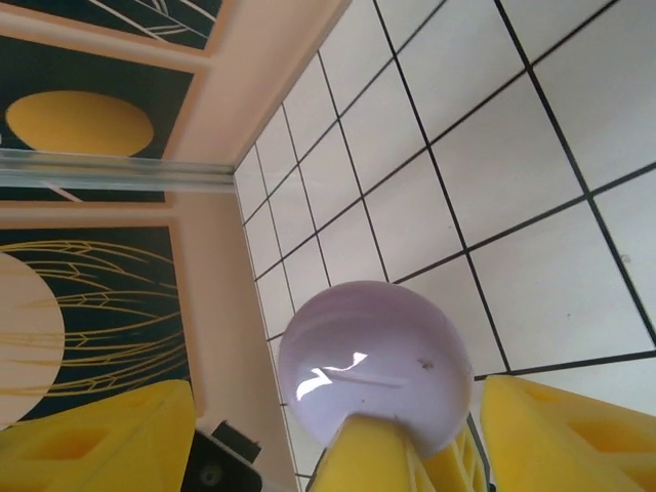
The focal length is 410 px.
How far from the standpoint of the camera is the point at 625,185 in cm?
23.9

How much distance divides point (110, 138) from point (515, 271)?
594 millimetres

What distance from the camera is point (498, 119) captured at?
0.303m

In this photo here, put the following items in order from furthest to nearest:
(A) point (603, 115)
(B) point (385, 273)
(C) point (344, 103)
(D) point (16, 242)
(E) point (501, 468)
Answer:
(D) point (16, 242), (C) point (344, 103), (B) point (385, 273), (A) point (603, 115), (E) point (501, 468)

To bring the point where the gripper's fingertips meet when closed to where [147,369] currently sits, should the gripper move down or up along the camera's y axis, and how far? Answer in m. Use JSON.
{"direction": "down", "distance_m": 0.145}

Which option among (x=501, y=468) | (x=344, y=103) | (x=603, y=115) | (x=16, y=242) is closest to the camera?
(x=501, y=468)

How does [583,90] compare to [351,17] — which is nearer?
[583,90]

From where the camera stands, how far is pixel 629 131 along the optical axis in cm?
23.5

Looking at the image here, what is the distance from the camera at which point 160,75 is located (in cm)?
51.8

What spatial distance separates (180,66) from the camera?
51.1cm

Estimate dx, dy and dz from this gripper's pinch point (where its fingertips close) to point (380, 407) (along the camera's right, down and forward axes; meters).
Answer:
(0.010, 0.003, 0.002)

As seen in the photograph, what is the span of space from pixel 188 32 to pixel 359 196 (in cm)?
27.7

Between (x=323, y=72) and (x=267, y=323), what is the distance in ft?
1.246

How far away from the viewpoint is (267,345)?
651 mm

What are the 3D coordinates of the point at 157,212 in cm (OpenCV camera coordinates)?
(-29.4, -6.5, 69.7)

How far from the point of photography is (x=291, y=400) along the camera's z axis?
0.346 ft

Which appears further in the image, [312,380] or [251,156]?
[251,156]

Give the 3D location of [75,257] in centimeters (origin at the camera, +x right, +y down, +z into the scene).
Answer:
(-38.1, 1.1, 60.7)

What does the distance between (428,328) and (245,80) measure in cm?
55.1

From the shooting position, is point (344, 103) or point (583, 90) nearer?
point (583, 90)

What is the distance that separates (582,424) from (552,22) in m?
0.290

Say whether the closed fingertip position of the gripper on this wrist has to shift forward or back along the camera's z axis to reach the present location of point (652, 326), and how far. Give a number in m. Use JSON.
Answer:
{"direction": "forward", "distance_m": 0.139}

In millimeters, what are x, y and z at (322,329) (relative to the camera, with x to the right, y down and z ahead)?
(-1, 19, 99)

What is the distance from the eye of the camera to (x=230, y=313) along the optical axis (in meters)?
0.698

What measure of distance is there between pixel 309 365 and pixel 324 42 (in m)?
0.468

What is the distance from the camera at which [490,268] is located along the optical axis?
316 mm

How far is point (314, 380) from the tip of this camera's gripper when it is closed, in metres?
0.008
